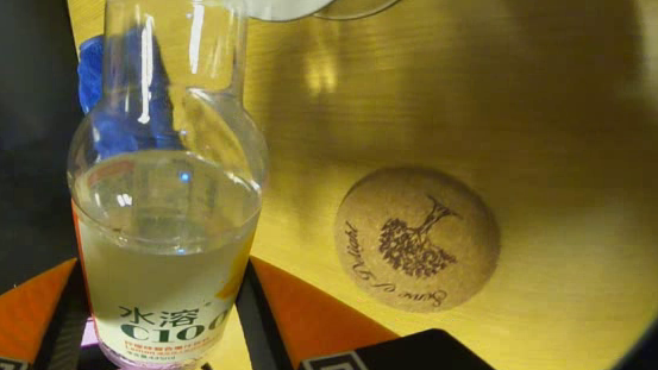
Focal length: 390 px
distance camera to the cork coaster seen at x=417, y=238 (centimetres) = 17.6
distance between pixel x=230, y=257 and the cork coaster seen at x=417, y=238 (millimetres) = 99
